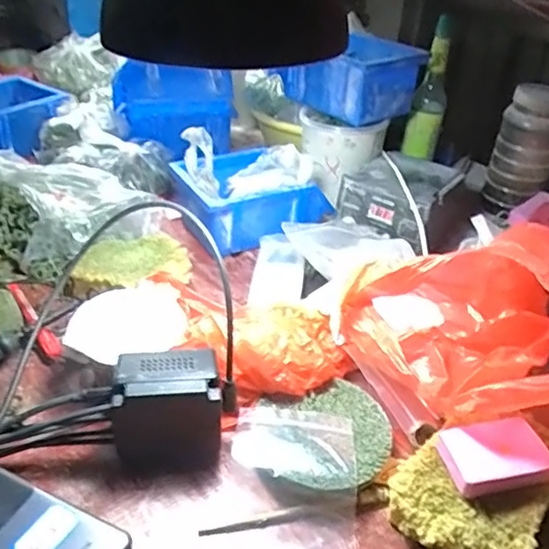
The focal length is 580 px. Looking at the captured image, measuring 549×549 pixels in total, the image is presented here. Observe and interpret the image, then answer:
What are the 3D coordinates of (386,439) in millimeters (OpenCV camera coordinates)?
(88, 129, 454)

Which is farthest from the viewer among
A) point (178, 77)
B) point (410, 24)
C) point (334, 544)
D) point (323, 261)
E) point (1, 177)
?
point (410, 24)

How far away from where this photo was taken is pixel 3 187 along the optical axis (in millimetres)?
671

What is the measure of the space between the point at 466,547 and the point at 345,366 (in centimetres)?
18.7

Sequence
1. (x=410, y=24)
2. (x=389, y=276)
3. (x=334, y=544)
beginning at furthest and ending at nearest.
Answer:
(x=410, y=24), (x=389, y=276), (x=334, y=544)

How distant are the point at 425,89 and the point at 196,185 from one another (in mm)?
374

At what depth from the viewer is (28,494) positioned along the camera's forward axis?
1.198 ft

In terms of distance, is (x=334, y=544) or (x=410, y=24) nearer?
(x=334, y=544)

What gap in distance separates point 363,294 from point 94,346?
242mm

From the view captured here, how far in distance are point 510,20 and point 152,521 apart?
1395 millimetres

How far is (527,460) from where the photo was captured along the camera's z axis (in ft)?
1.31

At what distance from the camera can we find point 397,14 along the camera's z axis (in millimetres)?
1628

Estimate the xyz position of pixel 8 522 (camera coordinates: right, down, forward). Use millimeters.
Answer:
(-159, 149, 348)

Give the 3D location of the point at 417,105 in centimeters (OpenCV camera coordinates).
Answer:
(20.6, -24.4, 83.5)

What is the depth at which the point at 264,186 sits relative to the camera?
2.310 ft

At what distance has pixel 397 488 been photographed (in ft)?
1.34

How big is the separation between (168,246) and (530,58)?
1.18 metres

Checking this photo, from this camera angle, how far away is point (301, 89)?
0.79 m

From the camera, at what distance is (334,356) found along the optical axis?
20.45 inches

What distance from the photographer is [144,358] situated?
0.44 m

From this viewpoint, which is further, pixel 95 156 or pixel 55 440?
pixel 95 156

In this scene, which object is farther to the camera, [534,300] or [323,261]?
[323,261]

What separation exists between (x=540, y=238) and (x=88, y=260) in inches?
16.51
